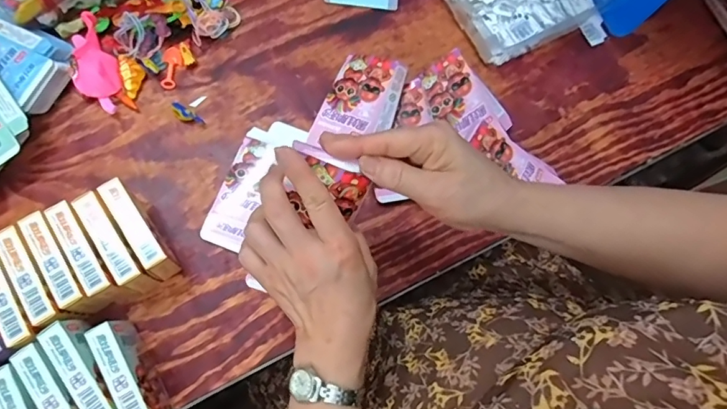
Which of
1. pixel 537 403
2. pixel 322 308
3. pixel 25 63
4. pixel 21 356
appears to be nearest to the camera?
pixel 537 403

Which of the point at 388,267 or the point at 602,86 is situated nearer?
the point at 388,267

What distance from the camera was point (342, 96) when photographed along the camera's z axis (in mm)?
503

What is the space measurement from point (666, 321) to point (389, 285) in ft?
0.883

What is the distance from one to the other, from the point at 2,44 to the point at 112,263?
0.294m

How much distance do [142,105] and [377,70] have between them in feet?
0.869

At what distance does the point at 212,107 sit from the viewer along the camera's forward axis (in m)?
0.524

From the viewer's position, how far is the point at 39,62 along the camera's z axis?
48.3 cm

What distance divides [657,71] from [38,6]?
709 mm

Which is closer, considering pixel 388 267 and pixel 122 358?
pixel 122 358

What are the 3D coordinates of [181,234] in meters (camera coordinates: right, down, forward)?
(-0.189, 0.031, 0.483)

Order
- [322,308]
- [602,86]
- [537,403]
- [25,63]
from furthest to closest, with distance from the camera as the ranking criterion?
[602,86], [25,63], [322,308], [537,403]

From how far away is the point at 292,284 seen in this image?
1.111ft

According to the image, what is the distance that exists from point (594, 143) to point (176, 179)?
46.3cm

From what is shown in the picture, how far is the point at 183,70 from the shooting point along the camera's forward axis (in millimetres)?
534

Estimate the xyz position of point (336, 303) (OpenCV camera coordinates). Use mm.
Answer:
(-19, 69, 335)

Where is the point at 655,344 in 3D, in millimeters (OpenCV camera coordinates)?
(143, 69, 248)

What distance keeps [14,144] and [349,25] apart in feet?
1.263

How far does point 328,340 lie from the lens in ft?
1.114

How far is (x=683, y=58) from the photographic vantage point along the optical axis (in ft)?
1.972

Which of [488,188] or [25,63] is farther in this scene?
[25,63]

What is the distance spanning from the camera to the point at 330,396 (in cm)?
32.7

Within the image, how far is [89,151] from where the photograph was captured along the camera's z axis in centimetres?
49.6
